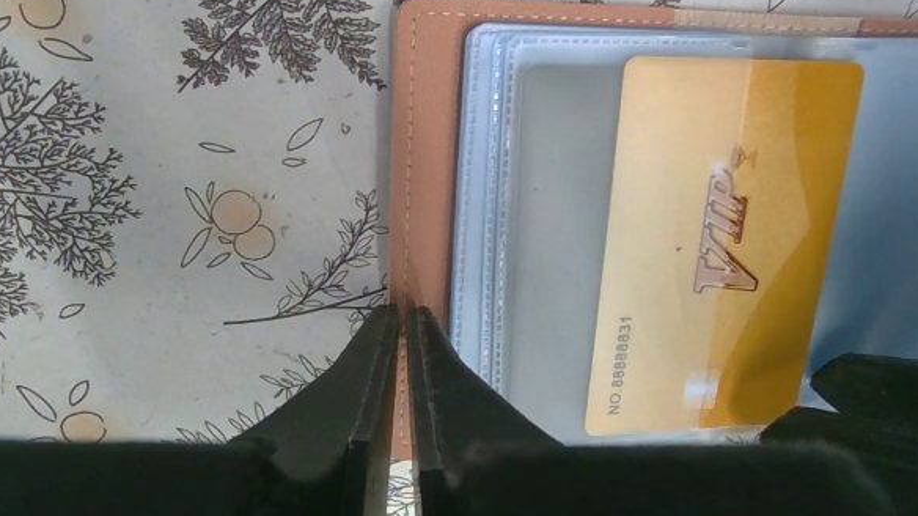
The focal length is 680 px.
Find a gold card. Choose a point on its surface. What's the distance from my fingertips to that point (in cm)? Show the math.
Where the fingertips would meet: pixel (403, 320), depth ~ 14.9 cm
Gold card: pixel (736, 126), depth ~ 14.1 cm
Ahead = object depth - fingertip depth = 14.1 - 14.9 = -0.8 cm
Right of the fingertips ~ 7.0 cm
Down from the fingertips ~ -4.2 cm
Distance = sqrt(ahead**2 + right**2 + down**2) = sqrt((-0.8)**2 + 7.0**2 + (-4.2)**2) = 8.2 cm
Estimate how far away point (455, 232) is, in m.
0.143
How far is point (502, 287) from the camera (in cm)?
14.5
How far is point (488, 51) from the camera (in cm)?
13.4
